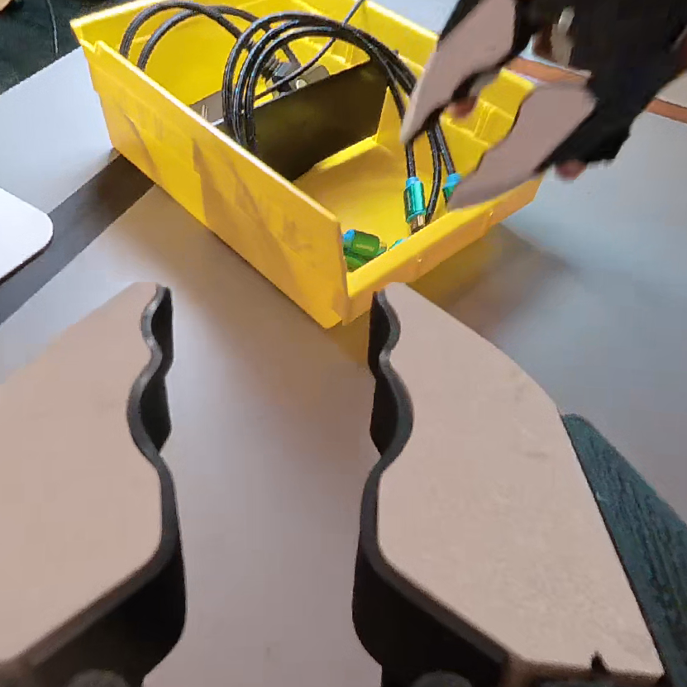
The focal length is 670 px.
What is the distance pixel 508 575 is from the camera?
7.3 centimetres

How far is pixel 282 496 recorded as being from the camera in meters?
0.364

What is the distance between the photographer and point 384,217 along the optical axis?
0.522 meters

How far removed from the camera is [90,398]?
92mm

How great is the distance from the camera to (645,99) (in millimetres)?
300
